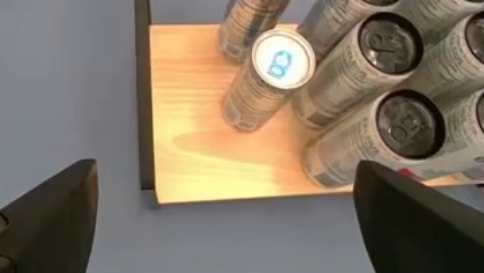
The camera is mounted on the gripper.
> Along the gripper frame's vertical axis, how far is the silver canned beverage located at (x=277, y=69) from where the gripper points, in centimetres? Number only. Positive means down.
4.1
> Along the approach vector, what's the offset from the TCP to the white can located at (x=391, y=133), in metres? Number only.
0.209
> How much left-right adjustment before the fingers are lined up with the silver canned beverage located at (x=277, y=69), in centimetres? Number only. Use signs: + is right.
6.1
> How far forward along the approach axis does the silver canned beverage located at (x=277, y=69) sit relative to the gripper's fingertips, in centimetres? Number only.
24.6
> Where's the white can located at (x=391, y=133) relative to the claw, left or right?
right
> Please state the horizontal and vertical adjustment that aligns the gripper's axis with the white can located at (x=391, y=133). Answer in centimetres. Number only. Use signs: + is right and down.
[14.5, 8.1]
